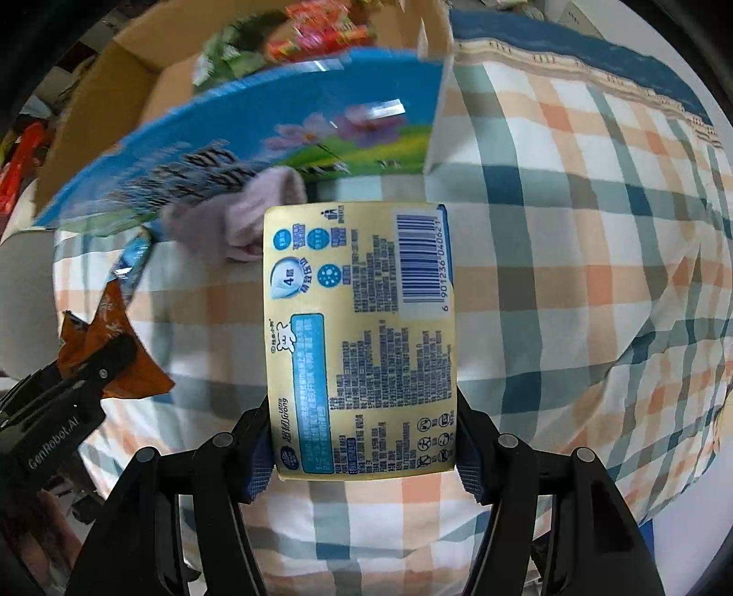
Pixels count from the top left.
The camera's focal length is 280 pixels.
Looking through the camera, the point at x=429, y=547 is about 19cm away.
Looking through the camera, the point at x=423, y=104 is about 10cm away.
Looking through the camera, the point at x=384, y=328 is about 8cm away.
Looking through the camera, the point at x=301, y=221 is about 8cm away.
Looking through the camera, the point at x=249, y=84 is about 7cm away.
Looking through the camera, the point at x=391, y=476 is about 8cm away.
